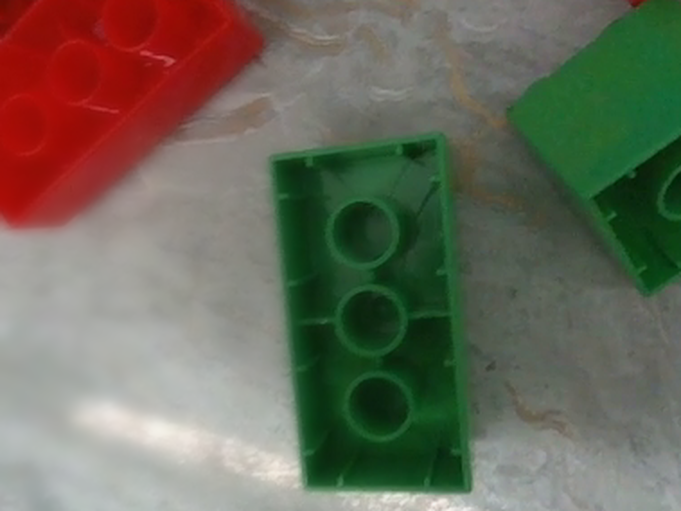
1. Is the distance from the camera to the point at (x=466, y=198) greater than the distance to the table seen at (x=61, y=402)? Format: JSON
{"answer": false}
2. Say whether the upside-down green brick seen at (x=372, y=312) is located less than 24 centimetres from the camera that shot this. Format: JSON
{"answer": true}
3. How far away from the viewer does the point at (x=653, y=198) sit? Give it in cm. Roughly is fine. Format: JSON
{"answer_cm": 12}
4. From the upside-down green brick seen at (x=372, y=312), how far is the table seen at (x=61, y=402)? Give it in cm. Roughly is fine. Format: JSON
{"answer_cm": 9}
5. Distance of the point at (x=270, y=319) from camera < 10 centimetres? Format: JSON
{"answer": false}
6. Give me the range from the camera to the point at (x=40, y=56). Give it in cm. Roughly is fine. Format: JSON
{"answer_cm": 14}
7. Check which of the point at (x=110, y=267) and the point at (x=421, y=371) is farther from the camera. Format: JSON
{"answer": "point at (x=110, y=267)"}
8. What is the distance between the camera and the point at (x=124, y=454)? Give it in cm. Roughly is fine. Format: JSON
{"answer_cm": 17}
